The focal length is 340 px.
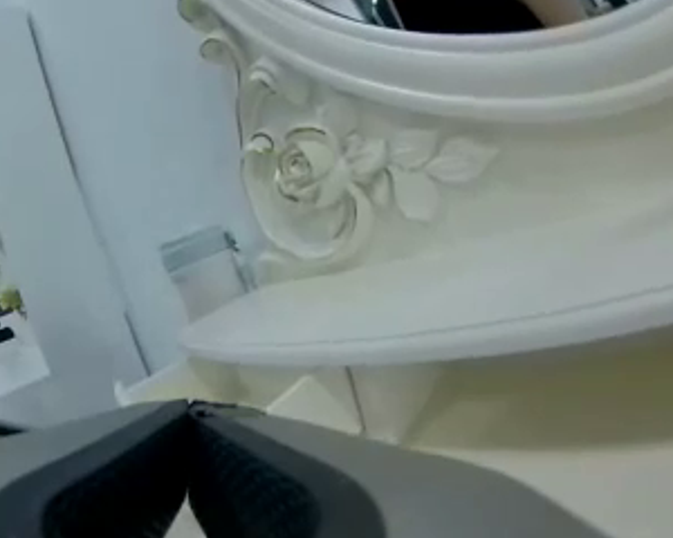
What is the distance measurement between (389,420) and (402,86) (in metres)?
0.209

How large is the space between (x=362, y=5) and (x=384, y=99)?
0.285 feet

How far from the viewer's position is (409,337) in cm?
15.5

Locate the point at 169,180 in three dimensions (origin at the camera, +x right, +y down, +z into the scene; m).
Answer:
(-0.260, -0.144, 0.484)

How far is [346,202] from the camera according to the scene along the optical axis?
286 millimetres

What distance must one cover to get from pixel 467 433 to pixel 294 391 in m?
0.108

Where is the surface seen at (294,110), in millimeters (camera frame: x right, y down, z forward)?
(-29, -137, 281)

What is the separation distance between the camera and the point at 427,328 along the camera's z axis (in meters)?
0.156

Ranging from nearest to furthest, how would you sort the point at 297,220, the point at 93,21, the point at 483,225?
1. the point at 483,225
2. the point at 297,220
3. the point at 93,21

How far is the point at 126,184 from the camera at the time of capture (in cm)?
56.4

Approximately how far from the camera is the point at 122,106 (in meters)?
0.487

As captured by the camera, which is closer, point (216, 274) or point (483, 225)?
point (483, 225)

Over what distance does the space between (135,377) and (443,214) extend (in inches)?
34.45

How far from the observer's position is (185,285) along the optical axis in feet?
1.172

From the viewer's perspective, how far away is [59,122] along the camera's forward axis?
66.5 centimetres

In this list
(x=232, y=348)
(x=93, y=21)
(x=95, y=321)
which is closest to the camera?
(x=232, y=348)

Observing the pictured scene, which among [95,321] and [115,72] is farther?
[95,321]

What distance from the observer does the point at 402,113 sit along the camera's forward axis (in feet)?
0.785

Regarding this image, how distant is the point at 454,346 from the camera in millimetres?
143

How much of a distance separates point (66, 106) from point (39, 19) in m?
0.336

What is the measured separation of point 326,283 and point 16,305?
1.013 meters

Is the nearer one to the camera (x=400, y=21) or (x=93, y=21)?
(x=400, y=21)

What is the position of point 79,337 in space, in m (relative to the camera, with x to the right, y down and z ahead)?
(-0.620, 0.195, 0.674)
